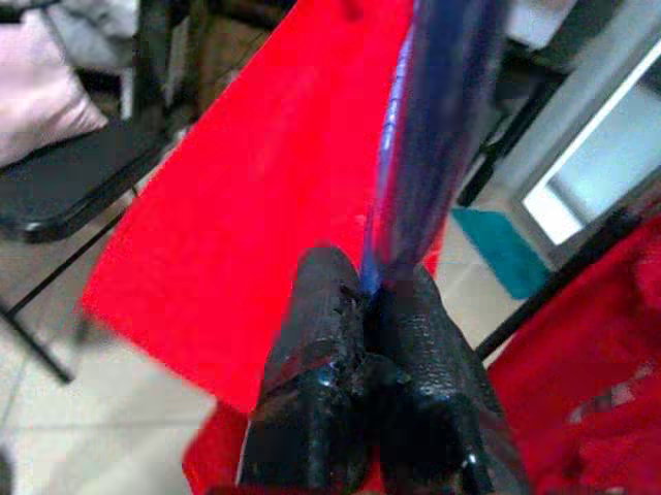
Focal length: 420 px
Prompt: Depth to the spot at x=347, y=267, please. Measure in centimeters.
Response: The spot at x=347, y=267 sits about 7.6 cm away.

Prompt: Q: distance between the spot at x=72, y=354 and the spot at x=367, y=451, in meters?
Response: It's about 0.999 m.

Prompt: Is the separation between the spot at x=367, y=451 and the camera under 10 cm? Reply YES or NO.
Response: YES.

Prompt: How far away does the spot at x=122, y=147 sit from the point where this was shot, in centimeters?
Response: The depth is 84.8 cm.

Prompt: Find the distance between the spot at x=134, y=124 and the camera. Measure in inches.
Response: The spot at x=134, y=124 sits about 35.6 in away.

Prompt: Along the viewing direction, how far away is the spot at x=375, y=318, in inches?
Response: Maybe 2.9 in.

